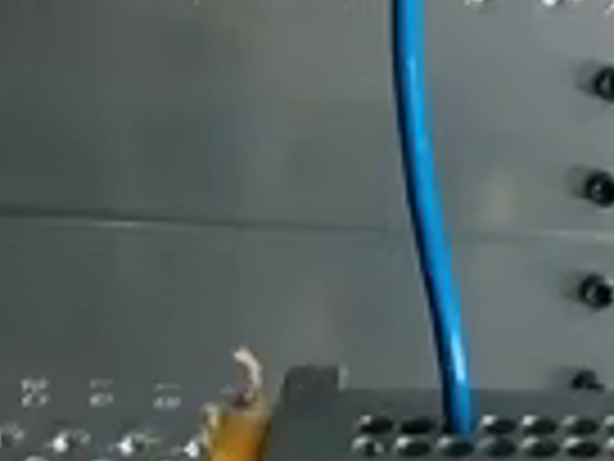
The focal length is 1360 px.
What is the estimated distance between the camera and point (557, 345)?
39.7cm

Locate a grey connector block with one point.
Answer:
[494,449]

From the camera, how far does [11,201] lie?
41.1 cm

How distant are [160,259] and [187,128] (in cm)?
4.0

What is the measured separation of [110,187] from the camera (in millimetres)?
406

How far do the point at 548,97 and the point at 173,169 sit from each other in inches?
4.35

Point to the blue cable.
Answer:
(417, 33)

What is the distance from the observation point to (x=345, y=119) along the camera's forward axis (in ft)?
1.288

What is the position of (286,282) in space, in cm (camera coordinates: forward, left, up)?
(40.4, 0.6, -1.5)

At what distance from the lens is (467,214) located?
39.3cm

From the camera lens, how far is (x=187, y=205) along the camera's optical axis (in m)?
0.404

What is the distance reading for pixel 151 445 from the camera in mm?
420

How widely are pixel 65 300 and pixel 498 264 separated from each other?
12.9 centimetres

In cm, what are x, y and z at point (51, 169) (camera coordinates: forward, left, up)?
(40.7, 7.3, 1.7)

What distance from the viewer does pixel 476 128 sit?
0.388 meters

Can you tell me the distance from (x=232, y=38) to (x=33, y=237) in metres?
0.084
